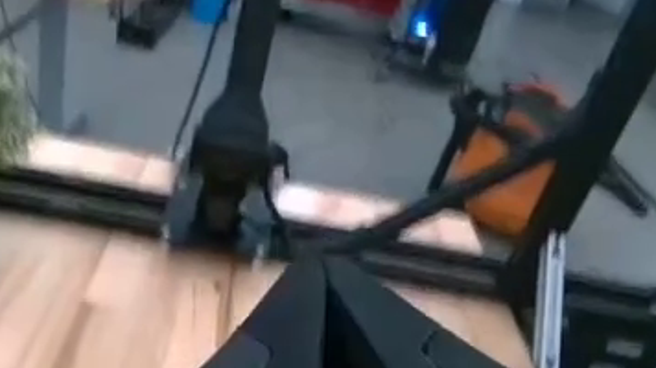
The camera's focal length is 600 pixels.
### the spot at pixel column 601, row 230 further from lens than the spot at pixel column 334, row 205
yes

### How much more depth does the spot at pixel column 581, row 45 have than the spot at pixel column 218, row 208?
About 441.5 cm.

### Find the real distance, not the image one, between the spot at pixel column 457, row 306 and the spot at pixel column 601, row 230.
That's roughly 248.1 cm.

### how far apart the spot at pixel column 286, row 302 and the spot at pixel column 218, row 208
Straight line: 58.7 cm.

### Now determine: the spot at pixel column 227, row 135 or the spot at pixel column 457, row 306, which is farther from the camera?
I'd go with the spot at pixel column 457, row 306.

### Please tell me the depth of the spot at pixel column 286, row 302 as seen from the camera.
It's 8.4 cm away.

